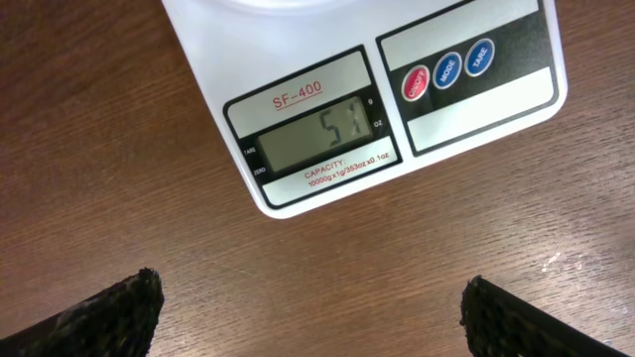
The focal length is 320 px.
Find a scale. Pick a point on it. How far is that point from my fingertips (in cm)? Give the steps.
Where the fingertips would meet: pixel (314, 293), depth ≈ 9.5 cm
Scale: pixel (358, 88), depth ≈ 14.4 cm
Forward = object depth - fingertip depth = 14.4 - 9.5 = 4.9 cm
Right of the fingertips ≈ 1.9 cm
Down from the fingertips ≈ -7.4 cm
Total distance = √(forward² + right² + down²) = √(4.9² + 1.9² + (-7.4)²) = 9.1 cm
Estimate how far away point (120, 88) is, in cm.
16.9
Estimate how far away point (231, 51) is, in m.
0.141
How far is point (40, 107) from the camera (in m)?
0.173
